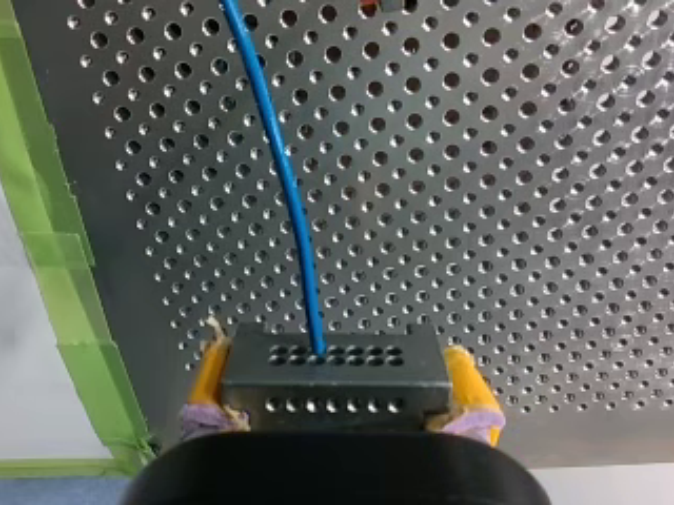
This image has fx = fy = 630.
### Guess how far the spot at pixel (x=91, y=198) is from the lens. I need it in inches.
The camera is 15.1 in from the spot at pixel (x=91, y=198).

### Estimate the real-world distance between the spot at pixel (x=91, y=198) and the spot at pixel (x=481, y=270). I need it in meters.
Estimated: 0.245 m.

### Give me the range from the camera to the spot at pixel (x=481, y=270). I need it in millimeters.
I'd estimate 403 mm.

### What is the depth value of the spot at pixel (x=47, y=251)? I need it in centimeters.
40.7 cm.

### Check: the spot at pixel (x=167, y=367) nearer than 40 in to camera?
Yes

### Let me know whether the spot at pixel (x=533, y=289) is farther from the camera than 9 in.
Yes

